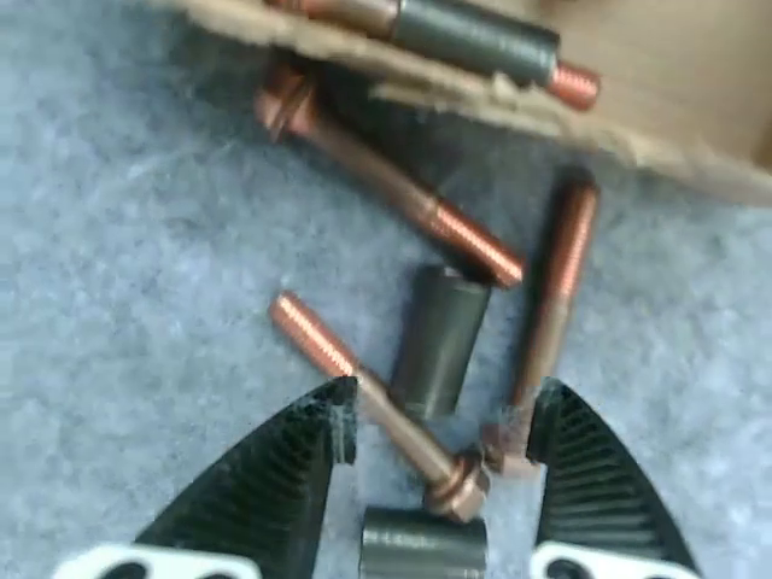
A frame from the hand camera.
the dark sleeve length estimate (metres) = 0.04
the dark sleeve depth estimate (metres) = 0.13
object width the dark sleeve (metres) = 0.02
